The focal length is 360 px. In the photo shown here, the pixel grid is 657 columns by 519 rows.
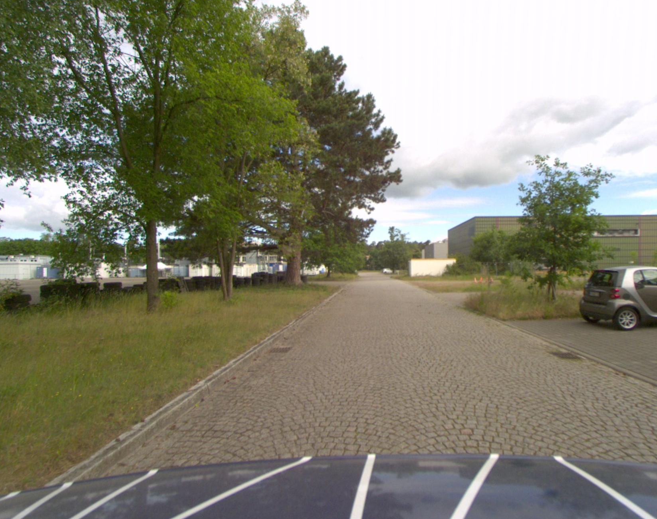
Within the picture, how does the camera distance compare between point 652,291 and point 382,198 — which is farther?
point 382,198

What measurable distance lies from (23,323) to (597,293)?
1494cm

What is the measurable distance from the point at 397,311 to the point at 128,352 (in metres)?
9.34

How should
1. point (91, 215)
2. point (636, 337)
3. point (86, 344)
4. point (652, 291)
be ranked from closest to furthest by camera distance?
point (86, 344), point (636, 337), point (652, 291), point (91, 215)

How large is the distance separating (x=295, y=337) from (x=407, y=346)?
10.5ft

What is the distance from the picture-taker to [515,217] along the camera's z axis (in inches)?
2380

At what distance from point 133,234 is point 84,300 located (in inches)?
119

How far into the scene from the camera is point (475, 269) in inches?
1834

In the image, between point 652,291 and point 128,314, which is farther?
point 128,314

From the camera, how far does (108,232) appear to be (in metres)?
11.9

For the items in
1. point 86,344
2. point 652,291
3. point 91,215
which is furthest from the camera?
point 91,215

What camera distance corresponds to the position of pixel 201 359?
6287mm

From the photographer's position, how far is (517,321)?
1057cm

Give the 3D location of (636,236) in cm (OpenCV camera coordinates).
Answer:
(5424, -404, 5768)

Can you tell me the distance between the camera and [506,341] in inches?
318

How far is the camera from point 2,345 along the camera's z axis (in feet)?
23.1

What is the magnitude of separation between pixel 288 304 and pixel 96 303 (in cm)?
593

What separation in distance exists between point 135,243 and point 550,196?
13604 mm

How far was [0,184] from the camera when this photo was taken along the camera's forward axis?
5.67 meters

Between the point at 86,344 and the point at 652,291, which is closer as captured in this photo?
the point at 86,344

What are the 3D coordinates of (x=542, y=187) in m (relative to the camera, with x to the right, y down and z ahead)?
(7.80, -2.59, 12.34)

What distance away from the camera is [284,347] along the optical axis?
333 inches

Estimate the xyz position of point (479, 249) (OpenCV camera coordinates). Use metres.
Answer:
(21.65, -1.45, 49.38)
